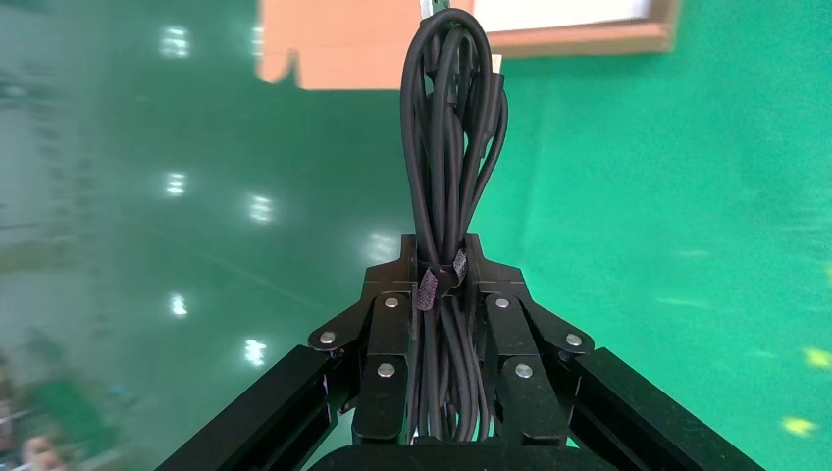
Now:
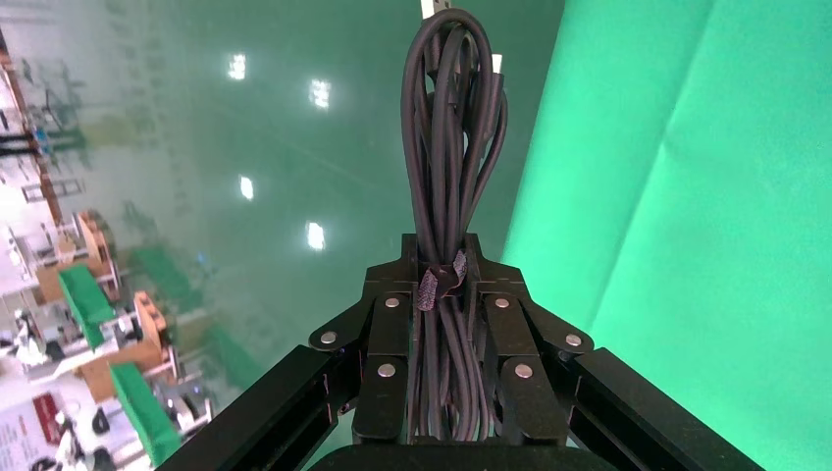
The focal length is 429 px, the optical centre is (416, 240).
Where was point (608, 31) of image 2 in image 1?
hidden
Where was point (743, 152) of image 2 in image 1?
[580, 266]
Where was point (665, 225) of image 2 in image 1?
hidden
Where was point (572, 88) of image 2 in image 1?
hidden
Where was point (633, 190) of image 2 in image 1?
hidden
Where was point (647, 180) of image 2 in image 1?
hidden
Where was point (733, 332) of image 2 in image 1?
hidden
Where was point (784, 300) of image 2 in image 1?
hidden
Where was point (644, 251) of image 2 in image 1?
hidden
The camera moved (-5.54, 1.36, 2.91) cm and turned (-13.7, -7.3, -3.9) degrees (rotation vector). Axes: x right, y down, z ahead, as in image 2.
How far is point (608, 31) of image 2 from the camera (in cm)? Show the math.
Match in image 1: hidden, so can't triangulate
Depth by eye ≈ 35.2 cm
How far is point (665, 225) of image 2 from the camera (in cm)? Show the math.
Match in image 1: hidden, so can't triangulate
Depth by eye ≈ 36.8 cm
